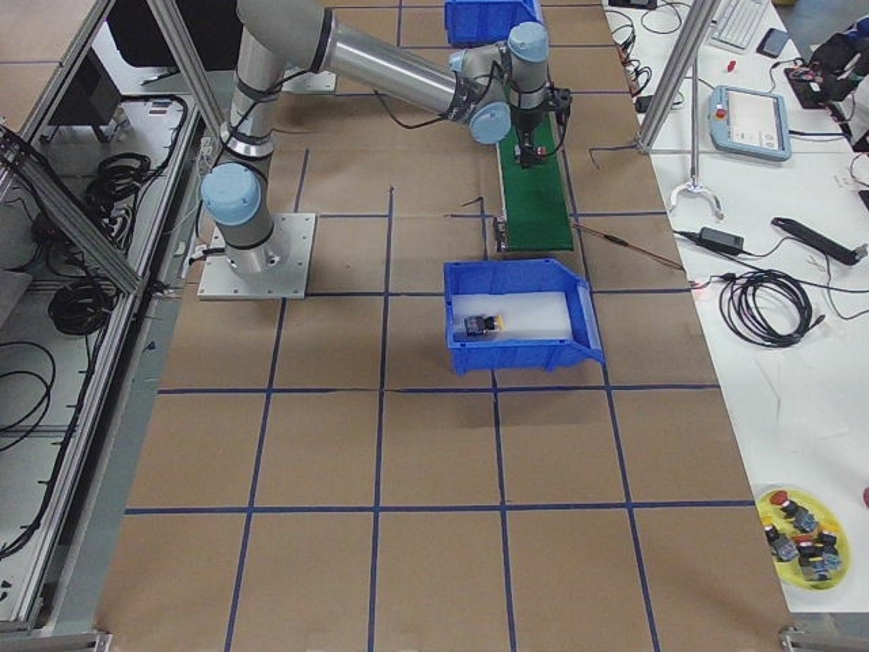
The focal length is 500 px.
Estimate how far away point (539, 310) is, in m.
1.117
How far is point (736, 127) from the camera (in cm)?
152.5
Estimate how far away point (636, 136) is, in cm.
140.0
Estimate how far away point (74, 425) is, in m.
1.699
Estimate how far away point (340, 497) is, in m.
0.956
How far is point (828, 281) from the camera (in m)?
1.271
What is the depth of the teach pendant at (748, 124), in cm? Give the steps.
Actual span: about 24.0 cm
Endpoints: (707, 119), (788, 128)
Span in the image = sqrt((788 - 707)^2 + (128 - 119)^2) = 81 px
Distance = focal length * actual span / span in the image = 500 * 24.0 / 81 = 148.1 cm
